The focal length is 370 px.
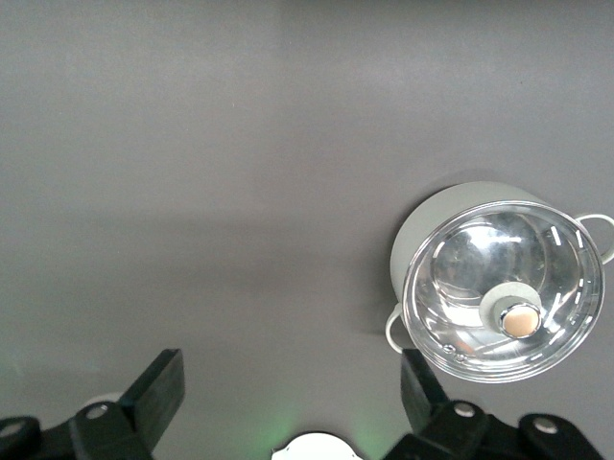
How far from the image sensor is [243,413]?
27.53 inches

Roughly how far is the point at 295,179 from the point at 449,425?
48.7 centimetres

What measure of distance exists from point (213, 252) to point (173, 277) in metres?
0.087

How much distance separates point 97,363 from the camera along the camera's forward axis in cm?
69.1

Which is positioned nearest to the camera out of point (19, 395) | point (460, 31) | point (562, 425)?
point (562, 425)

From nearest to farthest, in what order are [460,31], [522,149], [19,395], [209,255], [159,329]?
[460,31], [522,149], [209,255], [159,329], [19,395]

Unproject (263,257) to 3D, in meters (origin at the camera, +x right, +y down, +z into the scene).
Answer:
(-0.075, 0.042, 0.605)

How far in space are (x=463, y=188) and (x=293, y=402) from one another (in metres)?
0.479

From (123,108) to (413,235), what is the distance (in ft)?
1.514

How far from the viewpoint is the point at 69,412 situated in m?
0.732

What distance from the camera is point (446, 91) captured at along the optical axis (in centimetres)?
51.3

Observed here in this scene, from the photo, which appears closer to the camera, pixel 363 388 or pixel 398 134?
pixel 398 134

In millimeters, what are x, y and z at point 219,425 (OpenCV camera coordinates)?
(-175, 377, 713)

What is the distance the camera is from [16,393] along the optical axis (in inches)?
28.60

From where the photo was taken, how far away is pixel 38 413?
73.8 cm

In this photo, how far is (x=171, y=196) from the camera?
1.924ft

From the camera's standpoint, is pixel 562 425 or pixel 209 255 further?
pixel 209 255

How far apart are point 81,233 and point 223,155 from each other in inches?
11.15

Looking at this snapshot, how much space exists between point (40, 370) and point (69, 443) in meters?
0.785

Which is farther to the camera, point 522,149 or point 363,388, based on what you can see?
point 363,388

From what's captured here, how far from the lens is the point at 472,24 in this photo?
0.487 metres

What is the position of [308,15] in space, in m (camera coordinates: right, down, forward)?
(-0.002, -0.292, 0.499)

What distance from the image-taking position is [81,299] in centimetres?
65.3
